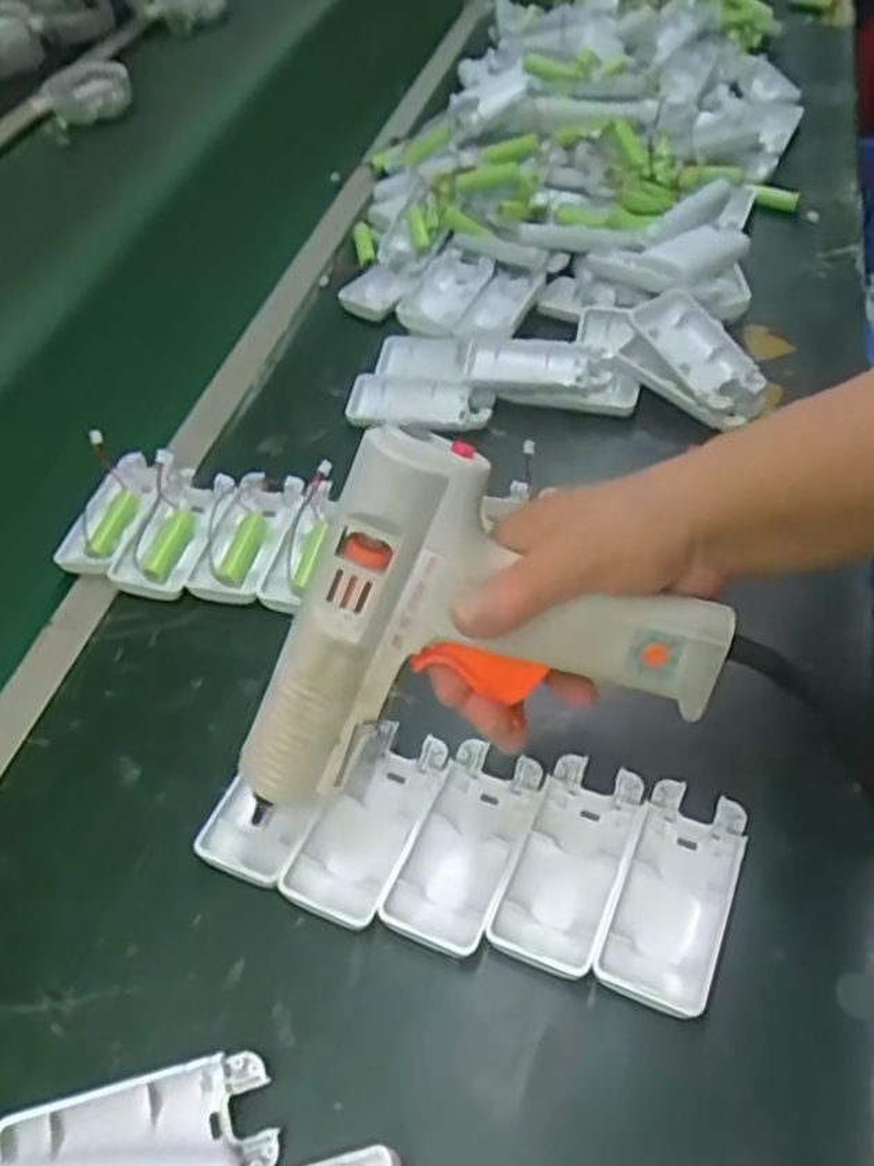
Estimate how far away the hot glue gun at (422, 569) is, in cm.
37.9
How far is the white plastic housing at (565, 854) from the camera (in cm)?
40.5
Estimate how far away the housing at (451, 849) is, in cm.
41.5
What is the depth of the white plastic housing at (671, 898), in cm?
39.4
